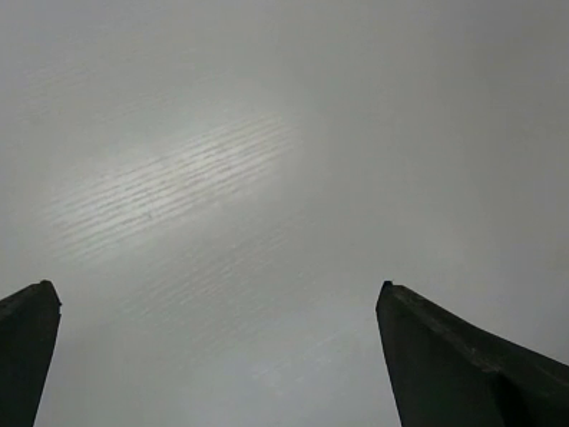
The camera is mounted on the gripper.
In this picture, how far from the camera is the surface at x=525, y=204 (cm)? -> 52.6 cm
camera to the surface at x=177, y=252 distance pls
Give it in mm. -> 361 mm
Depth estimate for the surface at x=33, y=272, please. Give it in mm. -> 317 mm
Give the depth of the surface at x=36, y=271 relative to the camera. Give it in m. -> 0.317 m
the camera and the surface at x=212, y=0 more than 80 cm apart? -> No
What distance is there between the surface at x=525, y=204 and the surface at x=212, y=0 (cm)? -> 33.1 cm
